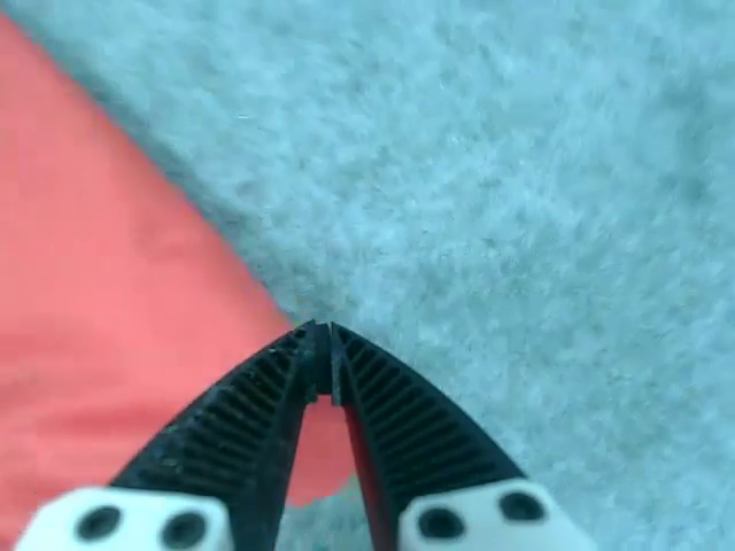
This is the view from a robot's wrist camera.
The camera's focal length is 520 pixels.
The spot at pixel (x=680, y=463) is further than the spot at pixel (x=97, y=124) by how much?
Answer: It's 0.064 meters deeper.
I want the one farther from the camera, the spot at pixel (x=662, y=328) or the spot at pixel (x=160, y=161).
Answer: The spot at pixel (x=662, y=328) is the farther one.
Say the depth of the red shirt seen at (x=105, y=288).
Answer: 0.156 meters, roughly.
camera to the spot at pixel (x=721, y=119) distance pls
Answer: Depth: 0.170 meters.
